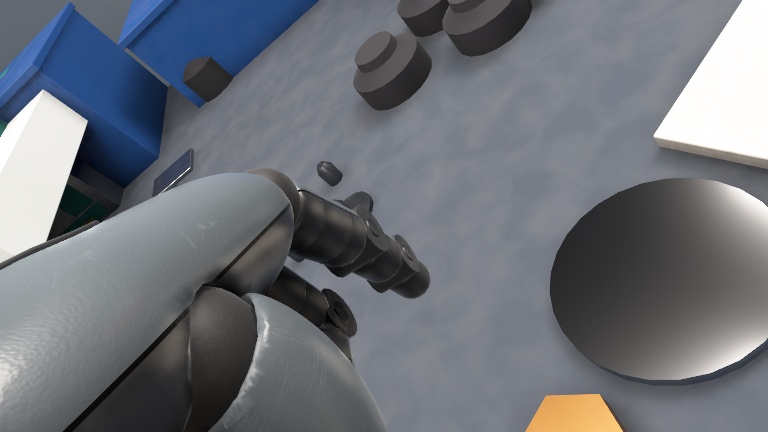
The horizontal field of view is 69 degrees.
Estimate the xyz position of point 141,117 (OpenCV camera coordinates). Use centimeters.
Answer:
(-51.2, -20.8, 118.4)

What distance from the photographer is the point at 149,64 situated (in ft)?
3.548

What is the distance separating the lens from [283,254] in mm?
118

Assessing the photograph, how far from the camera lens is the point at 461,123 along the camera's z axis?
60.3cm

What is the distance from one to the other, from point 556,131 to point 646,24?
132mm

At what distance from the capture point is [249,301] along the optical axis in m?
0.096

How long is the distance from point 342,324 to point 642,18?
48.8 cm

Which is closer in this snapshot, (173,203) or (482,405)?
(173,203)

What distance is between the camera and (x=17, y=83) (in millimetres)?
983

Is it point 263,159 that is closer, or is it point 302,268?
point 302,268

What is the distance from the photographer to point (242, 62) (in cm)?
112.2

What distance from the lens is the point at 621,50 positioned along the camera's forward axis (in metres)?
0.519

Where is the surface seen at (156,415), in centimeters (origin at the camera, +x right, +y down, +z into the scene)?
(-2.8, 2.4, 6.8)

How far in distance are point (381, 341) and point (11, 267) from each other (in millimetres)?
436

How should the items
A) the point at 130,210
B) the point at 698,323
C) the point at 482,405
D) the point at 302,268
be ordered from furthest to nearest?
the point at 302,268 → the point at 482,405 → the point at 698,323 → the point at 130,210

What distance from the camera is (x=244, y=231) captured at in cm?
10.4

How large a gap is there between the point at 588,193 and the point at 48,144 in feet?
2.826

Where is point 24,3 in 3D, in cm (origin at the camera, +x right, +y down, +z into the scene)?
(-111.5, -65.9, 173.8)

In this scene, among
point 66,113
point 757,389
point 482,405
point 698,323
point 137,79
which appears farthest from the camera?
point 137,79

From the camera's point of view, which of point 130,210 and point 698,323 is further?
point 698,323

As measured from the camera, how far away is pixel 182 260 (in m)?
0.086

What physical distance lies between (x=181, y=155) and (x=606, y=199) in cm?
85.4

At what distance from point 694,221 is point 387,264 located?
28.1cm
